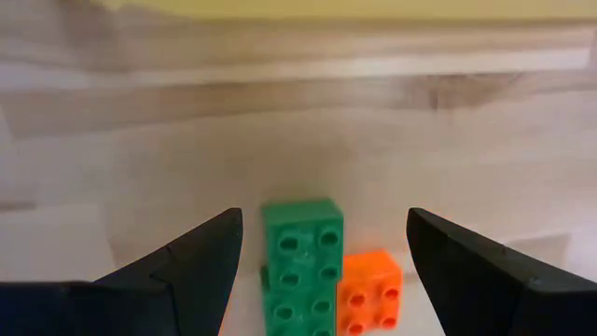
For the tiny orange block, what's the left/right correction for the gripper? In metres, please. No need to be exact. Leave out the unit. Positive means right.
0.02
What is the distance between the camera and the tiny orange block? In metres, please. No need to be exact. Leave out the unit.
0.14
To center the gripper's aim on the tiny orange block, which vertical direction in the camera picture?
down
